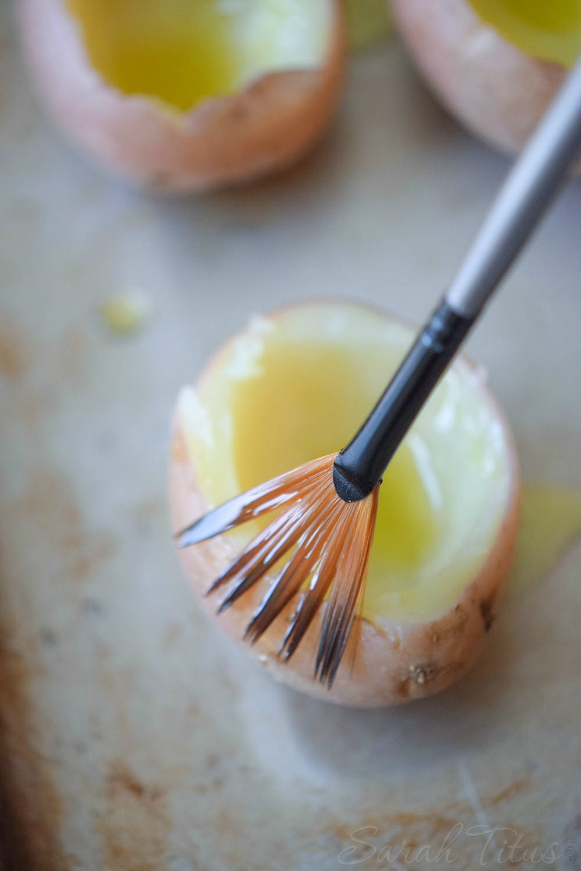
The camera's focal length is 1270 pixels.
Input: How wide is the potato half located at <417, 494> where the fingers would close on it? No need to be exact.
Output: Roughly 5 cm.
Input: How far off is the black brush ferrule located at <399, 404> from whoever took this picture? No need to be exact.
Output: Roughly 15 cm.
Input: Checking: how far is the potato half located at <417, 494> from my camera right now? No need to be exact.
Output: Roughly 18 cm.
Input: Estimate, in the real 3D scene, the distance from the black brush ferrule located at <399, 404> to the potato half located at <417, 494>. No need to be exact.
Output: Roughly 4 cm.
